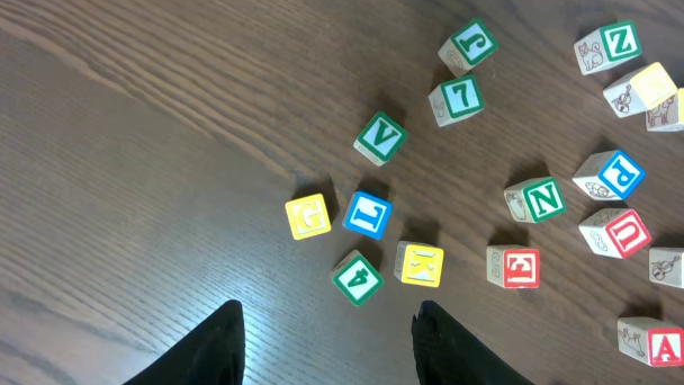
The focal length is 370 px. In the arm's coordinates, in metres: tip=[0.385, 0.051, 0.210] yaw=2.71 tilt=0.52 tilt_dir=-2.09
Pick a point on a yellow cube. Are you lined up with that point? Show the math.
Yellow cube: pixel (307, 215)
Where the gripper would land: (312, 247)
Gap right in the picture: about -0.004 m
Gap up in the picture: about 0.028 m
Picture right, in the arm's axes = (cos(yaw), sin(yaw)) = (cos(2.71), sin(2.71)) = (-0.908, 0.418)
Picture up, in the arm's axes = (-sin(yaw), cos(yaw)) = (-0.418, -0.908)
Move = gap right * picture right + gap up * picture up = -0.004 * (-0.908, 0.418) + 0.028 * (-0.418, -0.908) = (-0.008, -0.027) m
New position = tip + move = (0.385, 0.051) + (-0.008, -0.027) = (0.377, 0.024) m
Distance to move = sqrt((-0.008)^2 + (-0.027)^2) = 0.028 m
Lined up (within 0.02 m)? 0.028 >= 0.02, so no
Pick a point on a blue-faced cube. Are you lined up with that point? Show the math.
Blue-faced cube: pixel (610, 175)
Where the gripper would land: (312, 247)
Gap right in the picture: about 0.238 m
Gap up in the picture: about 0.062 m
Picture right, in the arm's axes = (cos(yaw), sin(yaw)) = (cos(2.71), sin(2.71)) = (-0.908, 0.418)
Picture up, in the arm's axes = (-sin(yaw), cos(yaw)) = (-0.418, -0.908)
Move = gap right * picture right + gap up * picture up = 0.238 * (-0.908, 0.418) + 0.062 * (-0.418, -0.908) = (-0.242, 0.043) m
New position = tip + move = (0.385, 0.051) + (-0.242, 0.043) = (0.143, 0.094) m
Distance to move = sqrt((-0.242)^2 + 0.043^2) = 0.246 m
Lined up (within 0.02 m)? 0.246 >= 0.02, so no
